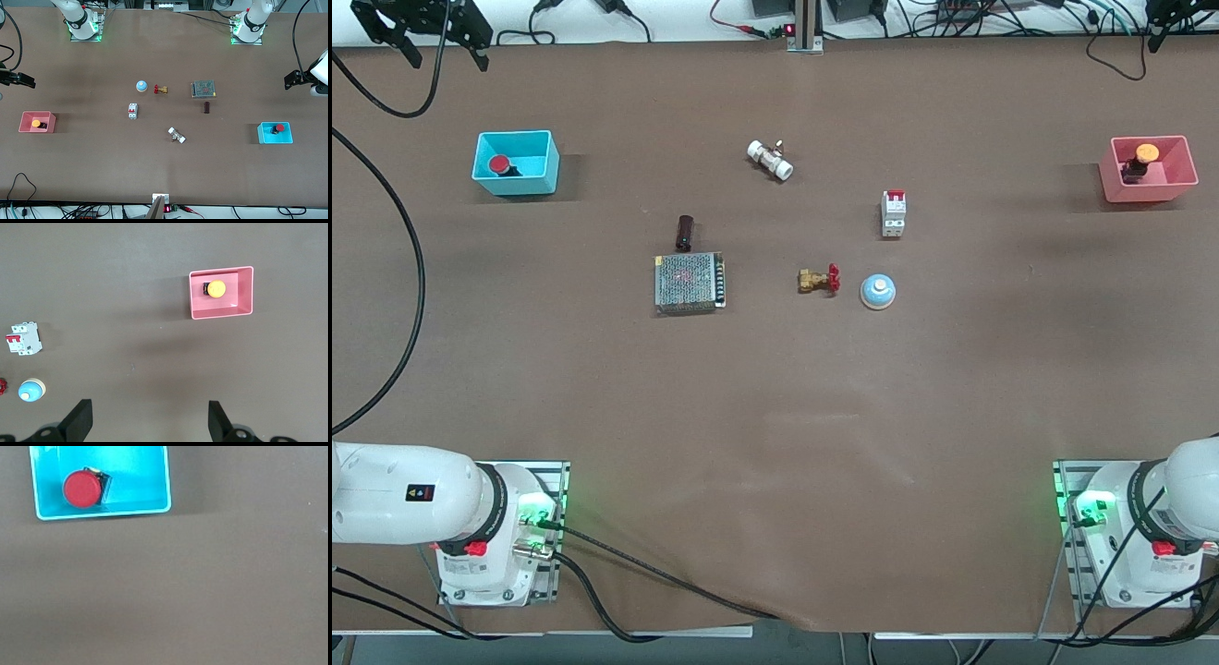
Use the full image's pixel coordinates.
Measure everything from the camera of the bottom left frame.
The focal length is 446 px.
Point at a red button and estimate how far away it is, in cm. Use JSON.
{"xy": [79, 490], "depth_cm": 45.8}
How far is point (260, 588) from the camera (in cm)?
54.5
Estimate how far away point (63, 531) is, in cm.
54.6
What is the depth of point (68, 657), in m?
0.566
